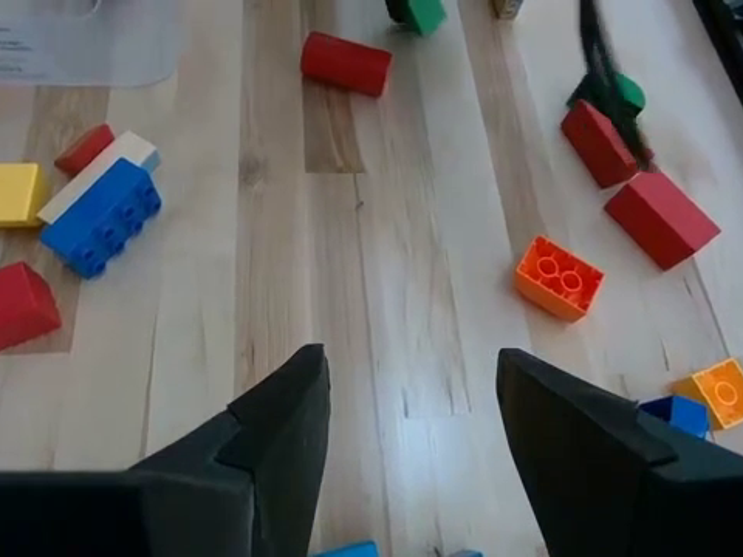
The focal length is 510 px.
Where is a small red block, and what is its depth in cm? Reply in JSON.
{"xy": [344, 64], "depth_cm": 35.3}
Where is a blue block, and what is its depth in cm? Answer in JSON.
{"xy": [87, 237], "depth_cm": 26.9}
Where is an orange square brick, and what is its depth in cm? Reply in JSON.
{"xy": [558, 280], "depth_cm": 30.3}
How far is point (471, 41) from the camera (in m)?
0.41
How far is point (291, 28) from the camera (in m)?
0.39
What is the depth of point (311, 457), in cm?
8.7
